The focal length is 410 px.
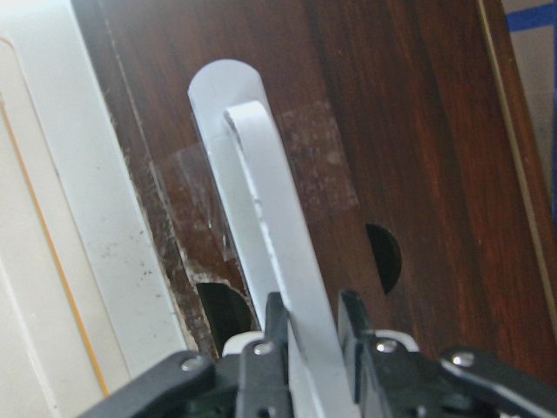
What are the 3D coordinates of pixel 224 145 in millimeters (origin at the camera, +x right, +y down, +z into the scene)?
(-24, -24, 161)

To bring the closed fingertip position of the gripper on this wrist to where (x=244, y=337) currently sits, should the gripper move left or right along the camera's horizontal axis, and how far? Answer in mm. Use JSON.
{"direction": "left", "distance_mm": 27}

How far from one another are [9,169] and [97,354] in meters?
0.087

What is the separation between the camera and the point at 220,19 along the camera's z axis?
0.179 metres

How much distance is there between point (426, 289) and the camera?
20.8cm

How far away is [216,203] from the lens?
181mm

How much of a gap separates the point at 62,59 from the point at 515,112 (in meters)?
0.220

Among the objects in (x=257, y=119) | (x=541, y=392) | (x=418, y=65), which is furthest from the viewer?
(x=418, y=65)

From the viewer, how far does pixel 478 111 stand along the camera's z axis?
0.211 metres

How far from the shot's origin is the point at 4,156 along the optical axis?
16.8cm

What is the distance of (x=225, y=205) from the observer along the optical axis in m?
0.166

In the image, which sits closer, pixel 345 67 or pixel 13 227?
pixel 13 227

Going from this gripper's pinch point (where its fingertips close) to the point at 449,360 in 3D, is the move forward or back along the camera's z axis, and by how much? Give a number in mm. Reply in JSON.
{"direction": "back", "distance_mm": 56}

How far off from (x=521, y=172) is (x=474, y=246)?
0.156ft

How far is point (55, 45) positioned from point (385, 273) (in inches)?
7.09

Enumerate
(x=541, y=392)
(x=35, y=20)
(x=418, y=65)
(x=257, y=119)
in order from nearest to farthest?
(x=541, y=392)
(x=257, y=119)
(x=35, y=20)
(x=418, y=65)

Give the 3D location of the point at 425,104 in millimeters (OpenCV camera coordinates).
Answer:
(70, -52, 205)

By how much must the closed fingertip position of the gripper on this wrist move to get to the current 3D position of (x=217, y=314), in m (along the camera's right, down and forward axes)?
(-0.042, 0.010, 0.024)

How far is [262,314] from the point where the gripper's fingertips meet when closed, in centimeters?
2.3

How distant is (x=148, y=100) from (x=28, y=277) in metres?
0.090

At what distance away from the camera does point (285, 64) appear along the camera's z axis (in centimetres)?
18.7

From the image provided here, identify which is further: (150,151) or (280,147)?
(150,151)

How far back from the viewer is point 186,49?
0.579ft

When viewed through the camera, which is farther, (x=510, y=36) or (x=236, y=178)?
(x=510, y=36)

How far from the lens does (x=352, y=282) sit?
0.198 meters

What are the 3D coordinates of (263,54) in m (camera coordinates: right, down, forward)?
(-0.010, -0.069, 0.185)

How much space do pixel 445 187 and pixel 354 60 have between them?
79 millimetres
